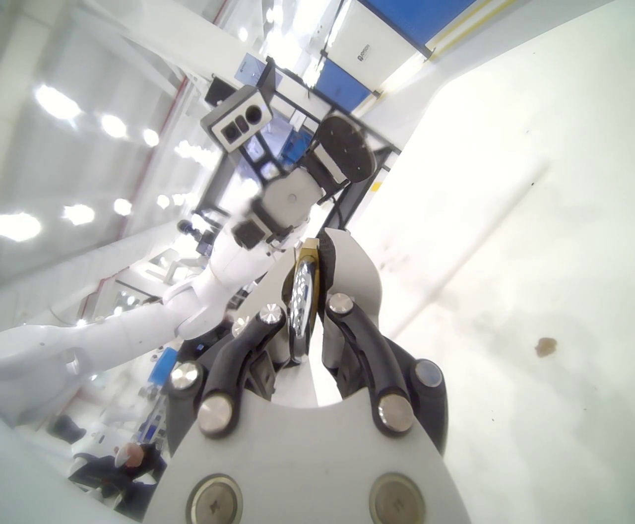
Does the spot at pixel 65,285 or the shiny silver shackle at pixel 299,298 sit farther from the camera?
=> The spot at pixel 65,285, by depth.
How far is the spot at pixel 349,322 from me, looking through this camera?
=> Its depth is about 8 cm.
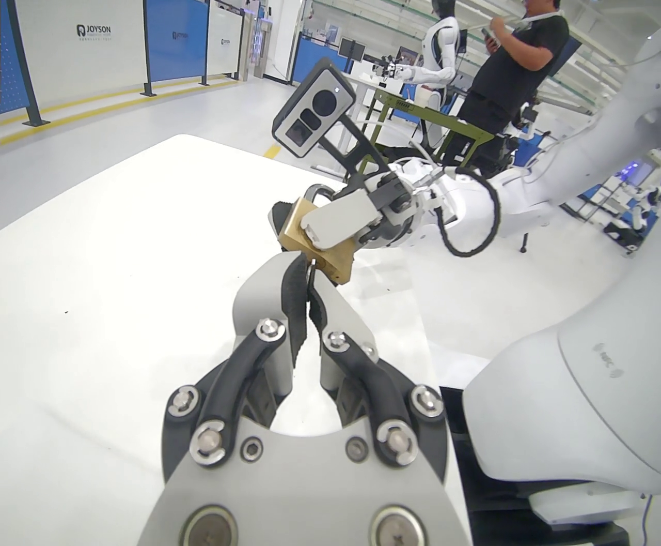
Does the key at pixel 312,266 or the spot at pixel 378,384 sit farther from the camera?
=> The key at pixel 312,266, by depth.
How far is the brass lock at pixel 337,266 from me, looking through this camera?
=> Its depth is about 13 cm.
